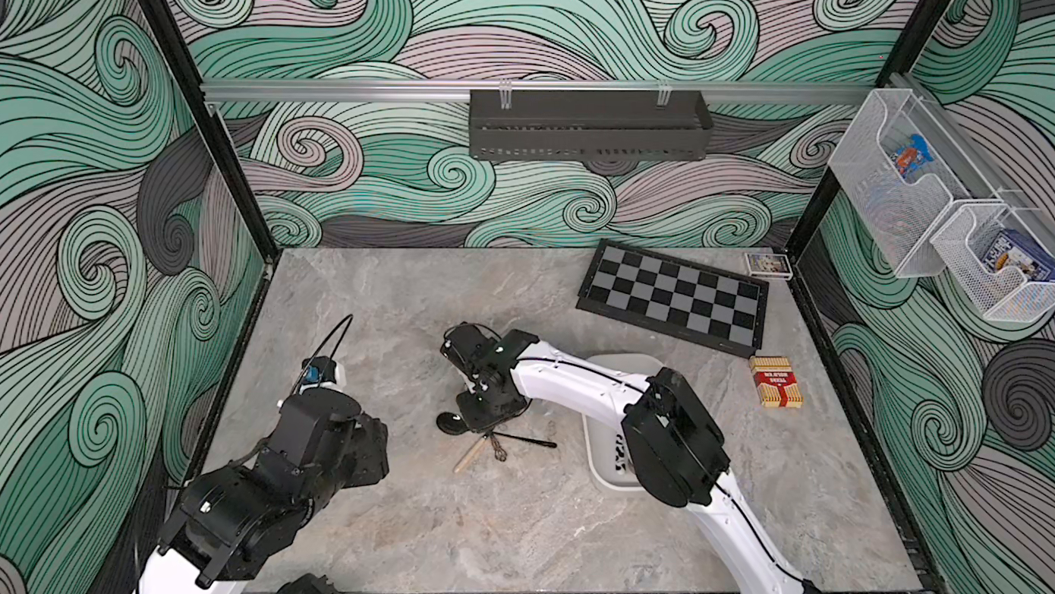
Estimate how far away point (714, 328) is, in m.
1.047
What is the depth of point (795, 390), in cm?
98.8
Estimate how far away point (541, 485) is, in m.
0.897
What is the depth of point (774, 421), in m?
0.975
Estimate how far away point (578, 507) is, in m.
0.875
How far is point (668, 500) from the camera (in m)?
0.596
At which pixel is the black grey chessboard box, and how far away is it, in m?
(642, 287), 1.120 m
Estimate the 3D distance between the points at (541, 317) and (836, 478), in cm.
57.8
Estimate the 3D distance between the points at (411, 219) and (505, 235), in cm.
21.4
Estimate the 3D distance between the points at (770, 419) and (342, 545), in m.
0.745
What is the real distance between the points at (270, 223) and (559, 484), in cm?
83.5
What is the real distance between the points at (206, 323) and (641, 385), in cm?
83.3
